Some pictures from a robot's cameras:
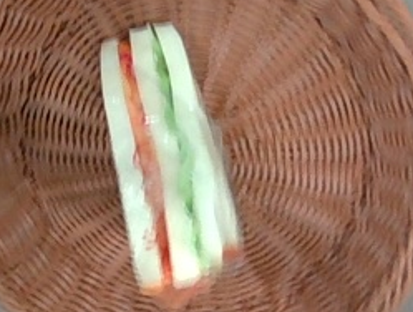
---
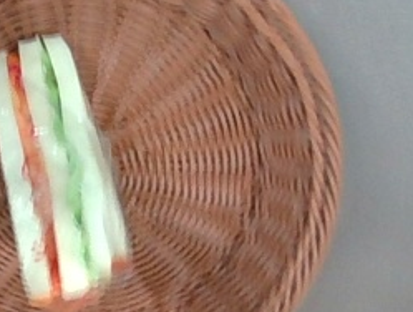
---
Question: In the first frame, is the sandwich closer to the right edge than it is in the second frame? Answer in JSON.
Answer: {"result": "yes"}

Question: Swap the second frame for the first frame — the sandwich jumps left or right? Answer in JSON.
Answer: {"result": "right"}

